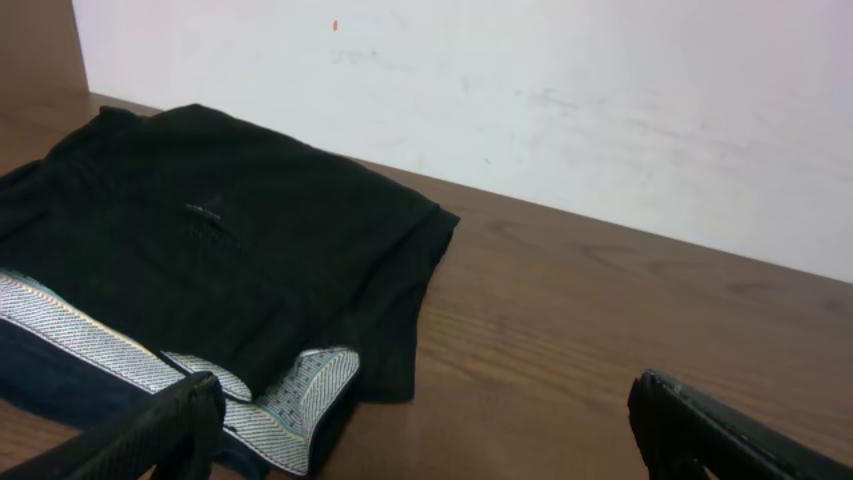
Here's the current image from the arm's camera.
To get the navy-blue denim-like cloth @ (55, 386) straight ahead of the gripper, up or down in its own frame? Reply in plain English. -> The gripper should go down.
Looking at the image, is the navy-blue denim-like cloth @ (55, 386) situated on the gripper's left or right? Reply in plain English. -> Left, no doubt.
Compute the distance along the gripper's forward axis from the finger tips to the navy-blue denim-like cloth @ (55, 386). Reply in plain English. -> Roughly 4.0 inches ahead of the tips.
